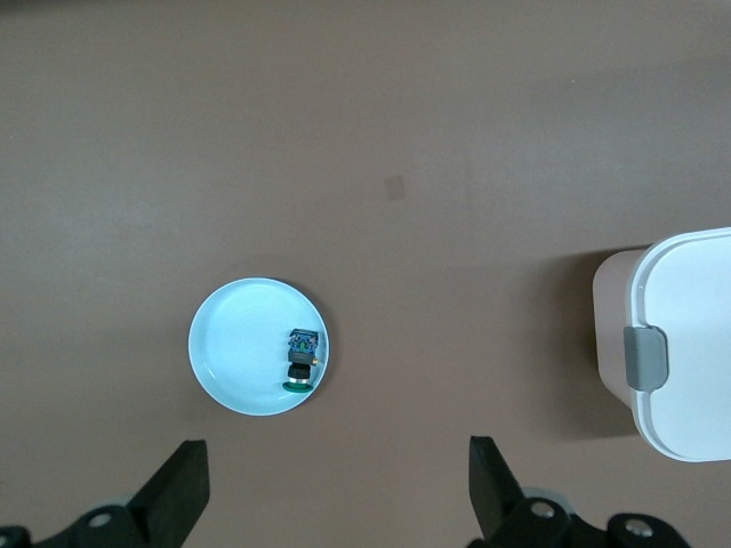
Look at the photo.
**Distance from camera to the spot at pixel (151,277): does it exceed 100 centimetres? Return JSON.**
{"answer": false}

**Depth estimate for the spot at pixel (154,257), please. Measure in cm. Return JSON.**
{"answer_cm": 59}

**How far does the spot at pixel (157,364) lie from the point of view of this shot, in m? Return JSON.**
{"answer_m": 0.60}

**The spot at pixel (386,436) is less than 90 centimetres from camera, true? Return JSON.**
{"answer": true}

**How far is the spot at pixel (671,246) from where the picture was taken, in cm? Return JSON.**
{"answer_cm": 43}

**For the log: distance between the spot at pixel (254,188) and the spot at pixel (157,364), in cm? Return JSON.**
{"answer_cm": 27}

